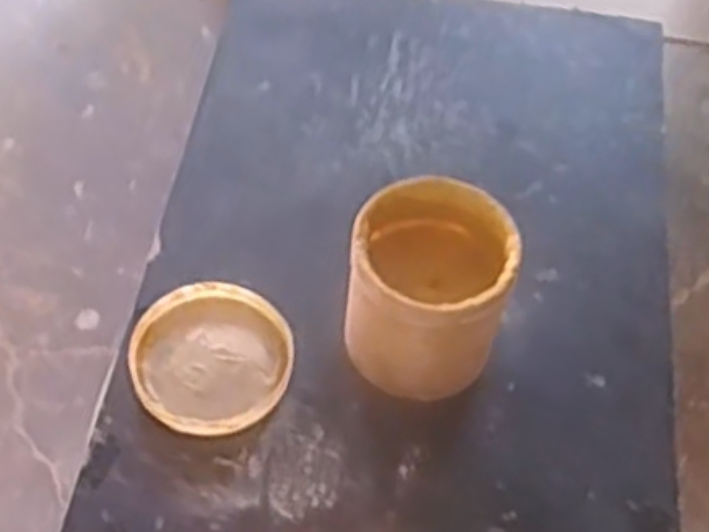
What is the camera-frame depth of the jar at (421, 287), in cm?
55.1
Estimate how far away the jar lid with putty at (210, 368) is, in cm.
57.1
